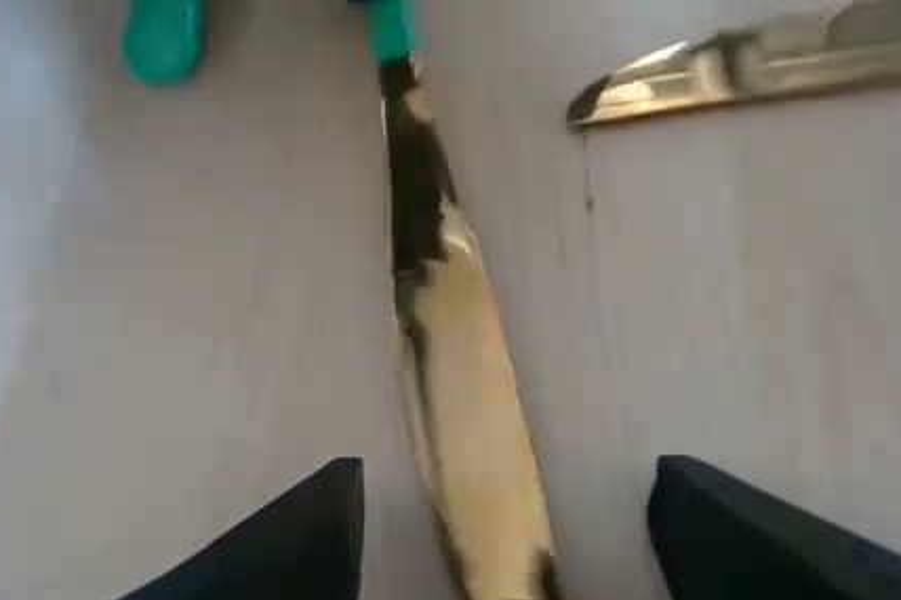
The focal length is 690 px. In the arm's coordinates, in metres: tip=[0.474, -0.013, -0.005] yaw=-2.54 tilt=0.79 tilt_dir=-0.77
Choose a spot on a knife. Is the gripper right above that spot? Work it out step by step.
Knife: pixel (459, 388)
Where the gripper would land: (514, 495)
Gap right in the picture ≈ -0.006 m
Gap up in the picture ≈ 0.015 m
Picture right, in the arm's axes = (cos(yaw), sin(yaw)) = (cos(-2.54), sin(-2.54)) = (-0.824, -0.566)
Picture up, in the arm's axes = (-sin(yaw), cos(yaw)) = (0.566, -0.824)
Move = gap right × picture right + gap up × picture up = -0.006 × (-0.824, -0.566) + 0.015 × (0.566, -0.824) = (0.013, -0.009) m
New position = tip + move = (0.474, -0.013) + (0.013, -0.009) = (0.487, -0.022) m
Length of the move = √(0.013² + (-0.009)²) = 0.016 m
Lined up (within 0.02 m)? 0.016 < 0.02, so yes
